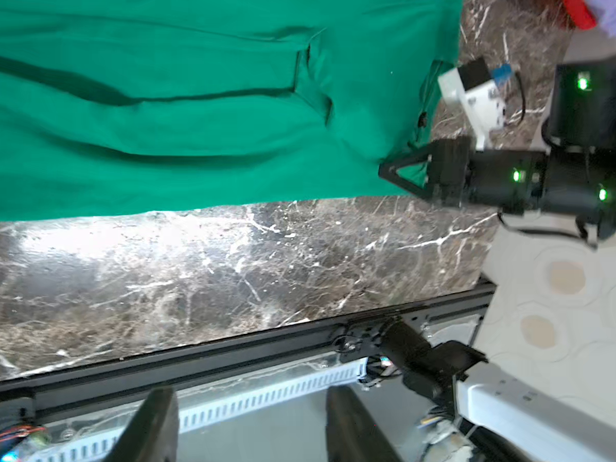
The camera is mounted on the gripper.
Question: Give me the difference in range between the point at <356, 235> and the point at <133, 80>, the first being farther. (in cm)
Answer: Approximately 23.9 cm

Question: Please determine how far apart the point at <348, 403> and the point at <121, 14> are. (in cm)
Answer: Approximately 29.3 cm

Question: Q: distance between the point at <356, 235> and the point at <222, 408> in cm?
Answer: Approximately 28.6 cm

